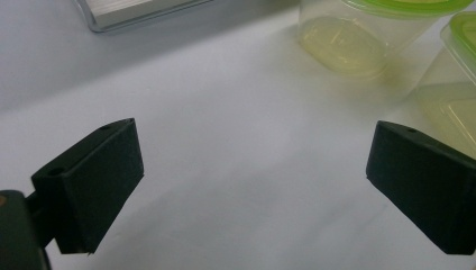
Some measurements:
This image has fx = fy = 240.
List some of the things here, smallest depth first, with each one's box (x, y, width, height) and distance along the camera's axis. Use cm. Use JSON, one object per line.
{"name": "clear plastic food container", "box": [415, 12, 61, 147], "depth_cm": 18.5}
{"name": "clear plastic food container", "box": [299, 0, 174, 76], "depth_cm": 20.7}

